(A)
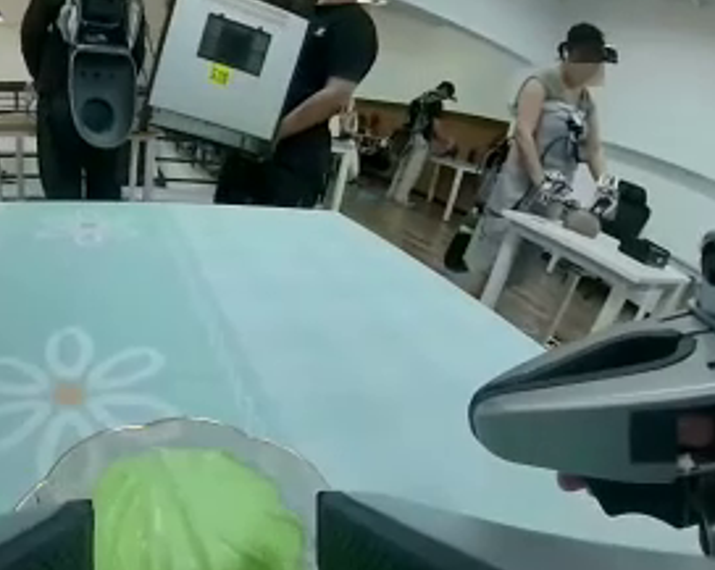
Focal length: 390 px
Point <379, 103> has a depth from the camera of 5.27 metres.
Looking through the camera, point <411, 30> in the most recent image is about 4.83 metres away.
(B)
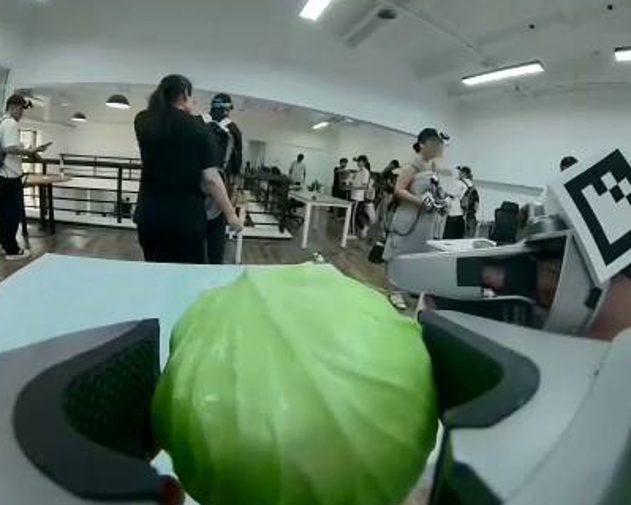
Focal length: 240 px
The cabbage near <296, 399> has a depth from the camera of 0.07 metres.
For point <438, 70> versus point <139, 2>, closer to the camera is point <139, 2>.
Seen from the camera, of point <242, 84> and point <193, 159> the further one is point <242, 84>.
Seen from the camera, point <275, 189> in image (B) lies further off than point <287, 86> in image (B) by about 1.21 metres.
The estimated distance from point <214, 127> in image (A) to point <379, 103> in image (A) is 4.63 metres.
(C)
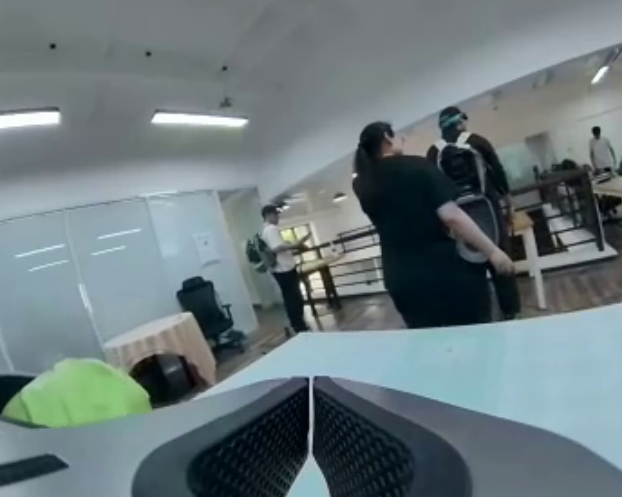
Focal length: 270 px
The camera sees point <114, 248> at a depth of 2.64 metres.
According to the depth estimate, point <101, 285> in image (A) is 0.34 metres from the camera.
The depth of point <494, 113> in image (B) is 3.85 metres.
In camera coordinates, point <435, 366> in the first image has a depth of 0.39 metres.
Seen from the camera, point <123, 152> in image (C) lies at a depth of 2.82 metres.
